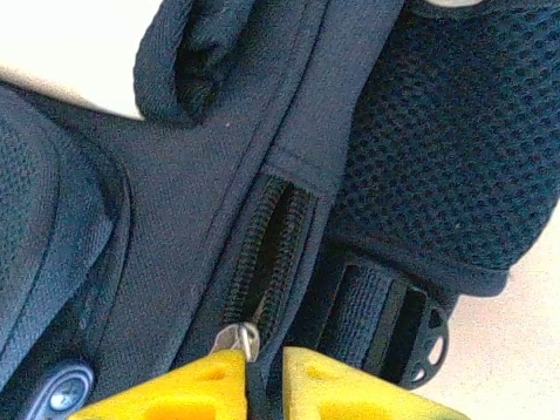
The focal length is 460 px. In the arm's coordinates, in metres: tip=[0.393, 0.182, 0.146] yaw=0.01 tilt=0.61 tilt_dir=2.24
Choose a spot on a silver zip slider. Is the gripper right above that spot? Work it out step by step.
Silver zip slider: at (240, 341)
Going straight down, the gripper lands at: (281, 363)
Error right in the picture: about -0.007 m
Error up in the picture: about 0.006 m
Picture right, in the arm's axes = (cos(yaw), sin(yaw)) = (cos(0.01), sin(0.01)) = (1.000, 0.010)
Picture up, in the arm's axes = (-sin(yaw), cos(yaw)) = (-0.010, 1.000)
Move = error right * picture right + error up * picture up = -0.007 * (1.000, 0.010) + 0.006 * (-0.010, 1.000) = (-0.007, 0.006) m
New position = tip + move = (0.393, 0.182) + (-0.007, 0.006) = (0.386, 0.188) m
Distance to move = sqrt((-0.007)^2 + 0.006^2) = 0.009 m
Lined up (within 0.02 m)? 0.009 < 0.02, so yes
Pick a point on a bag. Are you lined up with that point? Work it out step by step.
Bag: at (193, 216)
Going straight down, the gripper lands at: (281, 363)
Error right in the picture: about -0.024 m
Error up in the picture: about 0.032 m
Picture right, in the arm's axes = (cos(yaw), sin(yaw)) = (cos(0.01), sin(0.01)) = (1.000, 0.010)
Picture up, in the arm's axes = (-sin(yaw), cos(yaw)) = (-0.010, 1.000)
Move = error right * picture right + error up * picture up = -0.024 * (1.000, 0.010) + 0.032 * (-0.010, 1.000) = (-0.024, 0.032) m
New position = tip + move = (0.393, 0.182) + (-0.024, 0.032) = (0.369, 0.214) m
Distance to move = sqrt((-0.024)^2 + 0.032^2) = 0.040 m
Lined up (within 0.02 m)? 0.040 >= 0.02, so no
